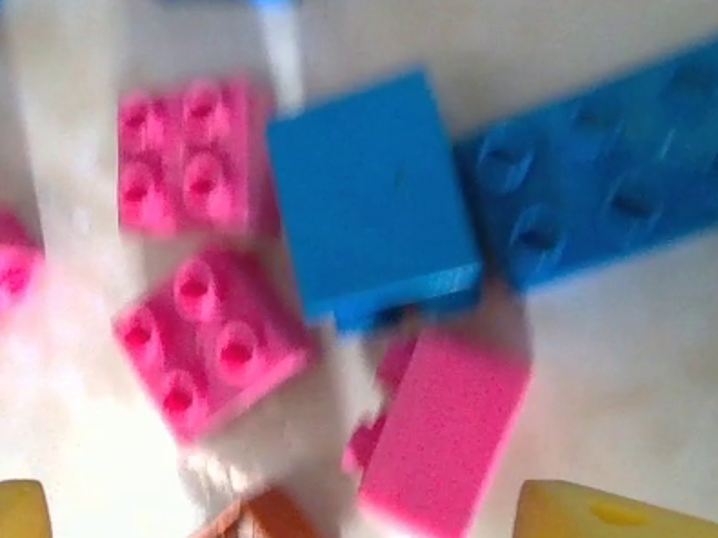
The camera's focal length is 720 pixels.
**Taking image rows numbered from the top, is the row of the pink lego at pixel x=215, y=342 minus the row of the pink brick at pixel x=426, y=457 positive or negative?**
Negative

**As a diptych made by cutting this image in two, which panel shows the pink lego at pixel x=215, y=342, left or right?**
Left

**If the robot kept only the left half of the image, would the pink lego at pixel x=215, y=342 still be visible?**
Yes

